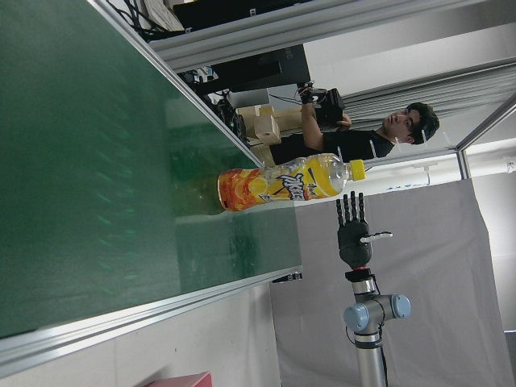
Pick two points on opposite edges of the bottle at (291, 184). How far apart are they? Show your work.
Real size ≈ 5.6 cm
Edges: (288, 162), (294, 199)
Size in the image = √((294 - 288)² + (199 - 162)²) = 37 px
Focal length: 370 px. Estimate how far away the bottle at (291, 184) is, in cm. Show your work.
Depth = focal length × real size / size in the image = 370 × 5.6 / 37 = 56.0 cm
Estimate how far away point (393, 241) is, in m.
1.589
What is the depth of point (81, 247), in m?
0.246
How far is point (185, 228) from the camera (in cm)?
41.8
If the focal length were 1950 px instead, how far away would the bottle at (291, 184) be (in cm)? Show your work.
Depth = focal length × real size / size in the image = 1950 × 5.6 / 37 = 295.1 cm
